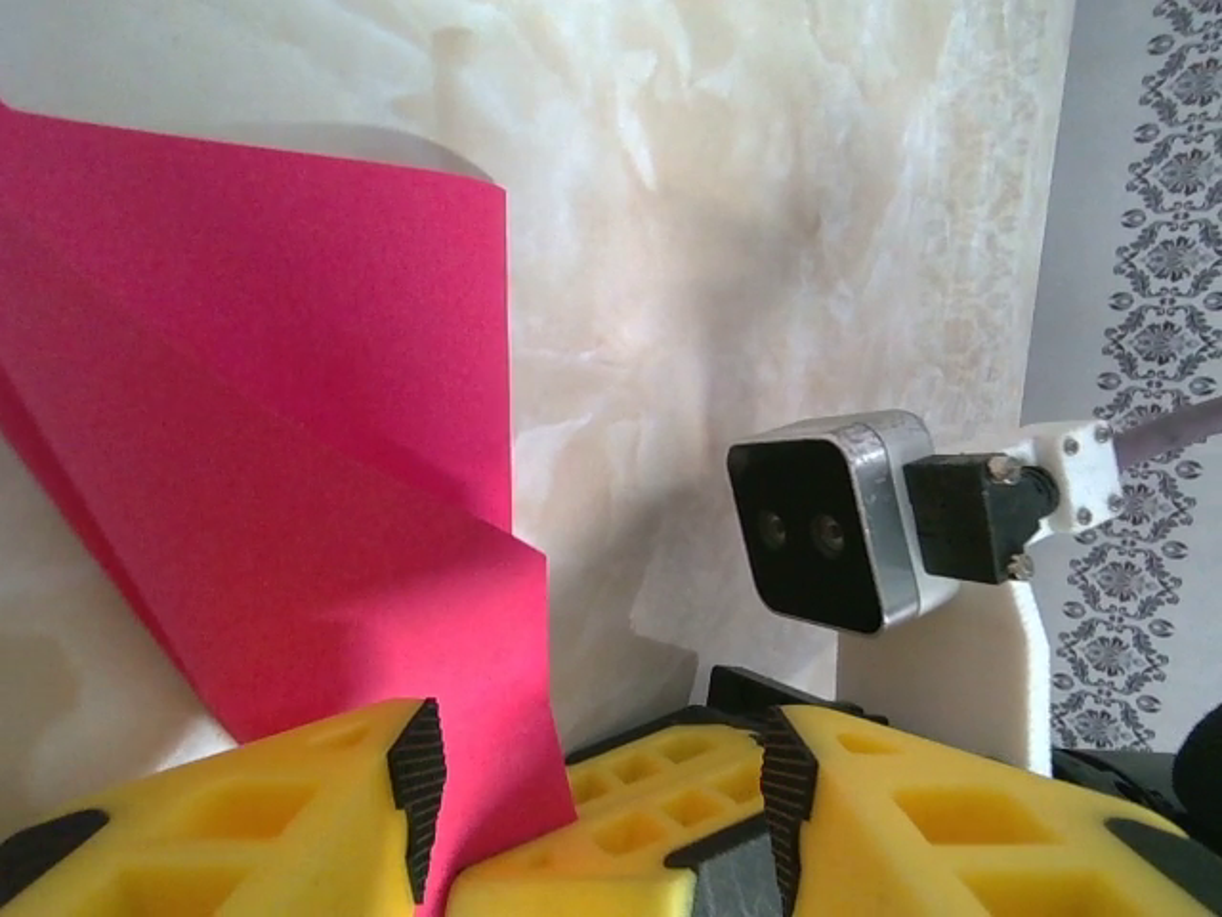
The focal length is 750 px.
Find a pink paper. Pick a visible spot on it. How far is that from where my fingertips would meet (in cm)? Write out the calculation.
Where the fingertips would meet: pixel (604, 739), depth ≈ 9.4 cm
Pink paper: pixel (287, 440), depth ≈ 9.4 cm
Forward = object depth - fingertip depth = 9.4 - 9.4 = 0.0 cm
Right of the fingertips ≈ -4.0 cm
Down from the fingertips ≈ -3.7 cm
Total distance = sqrt(forward^2 + right^2 + down^2) = sqrt(0.0^2 + (-4.0)^2 + (-3.7)^2) = 5.4 cm
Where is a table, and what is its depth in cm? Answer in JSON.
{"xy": [802, 230], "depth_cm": 21.2}
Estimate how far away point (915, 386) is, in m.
0.318
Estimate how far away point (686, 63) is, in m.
0.157
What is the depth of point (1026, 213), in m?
0.455
